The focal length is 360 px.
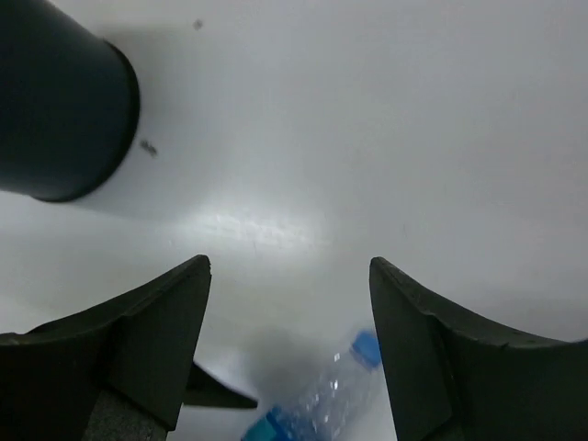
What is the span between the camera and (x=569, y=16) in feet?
1.118

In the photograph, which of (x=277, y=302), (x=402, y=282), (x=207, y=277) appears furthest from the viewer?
(x=277, y=302)

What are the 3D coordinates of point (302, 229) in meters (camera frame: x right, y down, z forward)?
(0.001, 0.012, 0.383)

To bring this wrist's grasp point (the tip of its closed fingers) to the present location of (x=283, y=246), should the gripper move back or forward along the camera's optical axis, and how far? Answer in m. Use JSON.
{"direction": "forward", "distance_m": 0.237}

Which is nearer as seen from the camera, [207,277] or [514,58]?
[207,277]

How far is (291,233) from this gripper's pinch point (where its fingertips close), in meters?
0.237

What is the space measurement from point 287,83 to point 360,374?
0.319 m

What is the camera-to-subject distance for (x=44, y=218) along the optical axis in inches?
18.69

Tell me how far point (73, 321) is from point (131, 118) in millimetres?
423

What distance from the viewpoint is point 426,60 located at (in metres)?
0.370

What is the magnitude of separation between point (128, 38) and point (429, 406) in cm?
54.9

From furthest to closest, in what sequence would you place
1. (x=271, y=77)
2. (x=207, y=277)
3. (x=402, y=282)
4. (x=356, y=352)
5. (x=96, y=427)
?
(x=271, y=77)
(x=356, y=352)
(x=207, y=277)
(x=402, y=282)
(x=96, y=427)

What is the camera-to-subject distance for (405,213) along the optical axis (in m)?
0.358

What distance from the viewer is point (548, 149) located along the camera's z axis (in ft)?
1.089

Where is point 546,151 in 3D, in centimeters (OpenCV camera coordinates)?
(22.7, -6.2, 33.2)

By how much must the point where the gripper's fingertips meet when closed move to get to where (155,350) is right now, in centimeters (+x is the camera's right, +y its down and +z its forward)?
(-3.4, 1.7, -5.2)

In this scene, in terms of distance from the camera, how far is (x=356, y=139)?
380 millimetres

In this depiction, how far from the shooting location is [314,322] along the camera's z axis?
0.369m

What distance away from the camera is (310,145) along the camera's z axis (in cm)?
39.2

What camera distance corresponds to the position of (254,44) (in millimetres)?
423

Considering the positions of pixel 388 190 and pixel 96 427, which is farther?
pixel 388 190

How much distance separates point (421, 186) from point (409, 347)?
287mm

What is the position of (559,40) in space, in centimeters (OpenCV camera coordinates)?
(24.5, -16.9, 34.1)

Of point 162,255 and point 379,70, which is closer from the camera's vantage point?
point 379,70

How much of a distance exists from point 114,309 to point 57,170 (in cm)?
39.3

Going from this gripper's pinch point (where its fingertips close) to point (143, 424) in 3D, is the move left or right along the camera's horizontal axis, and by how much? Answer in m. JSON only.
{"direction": "left", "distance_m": 0.034}
